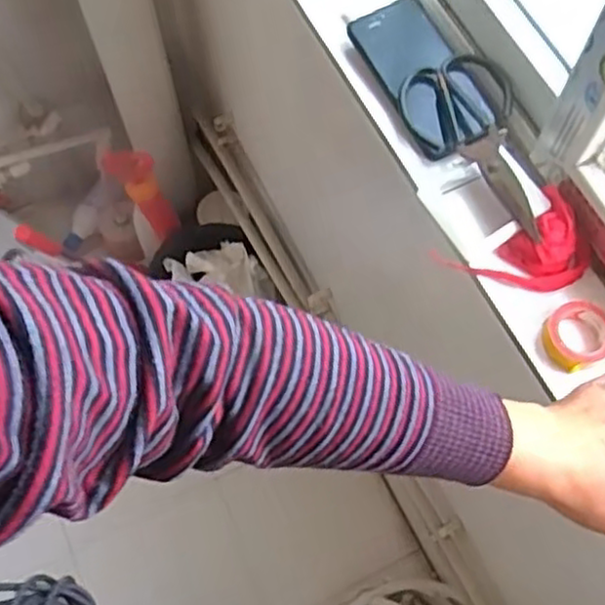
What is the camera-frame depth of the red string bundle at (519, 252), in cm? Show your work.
Opposite edges: (448, 266), (556, 187)
Real size across the view ≈ 11.5 cm
Size in the image = √((556 - 448)² + (266 - 187)²) = 134 px
Focal length ≈ 710 px
Distance from the camera = focal length · real size / size in the image = 710 · 11.5 / 134 = 60.9 cm
